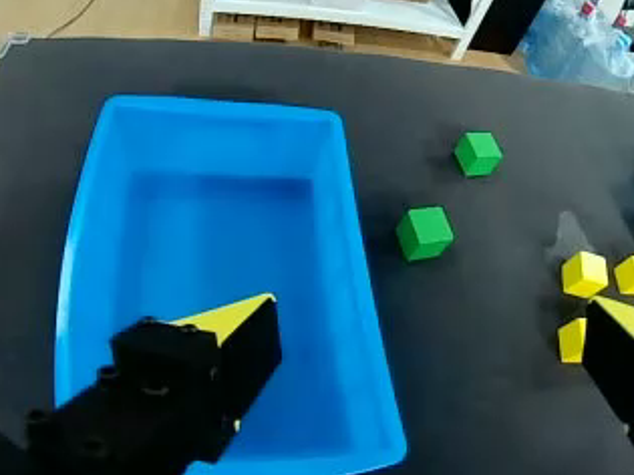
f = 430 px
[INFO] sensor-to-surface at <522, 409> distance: 0.276 m
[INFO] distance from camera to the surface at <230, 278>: 0.293 m
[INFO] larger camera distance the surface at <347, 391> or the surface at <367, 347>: the surface at <347, 391>
